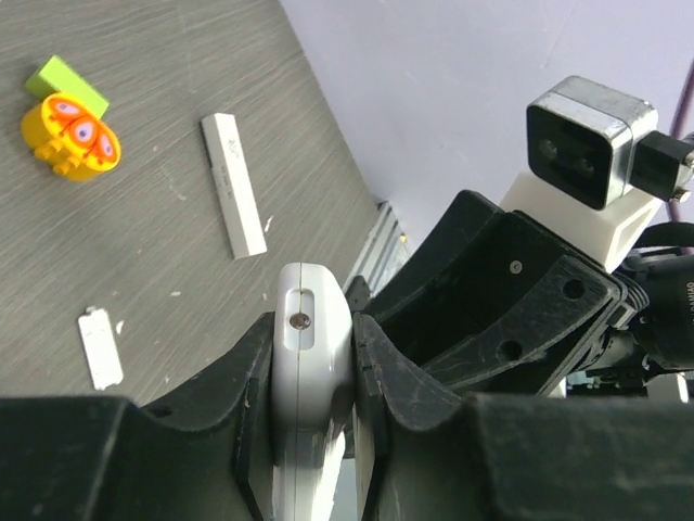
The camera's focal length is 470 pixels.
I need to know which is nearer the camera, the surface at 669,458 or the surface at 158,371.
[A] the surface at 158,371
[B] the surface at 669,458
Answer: B
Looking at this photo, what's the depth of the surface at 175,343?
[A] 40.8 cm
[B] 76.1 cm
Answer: A
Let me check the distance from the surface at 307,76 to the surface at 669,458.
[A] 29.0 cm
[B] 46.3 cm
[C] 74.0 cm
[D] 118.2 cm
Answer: C
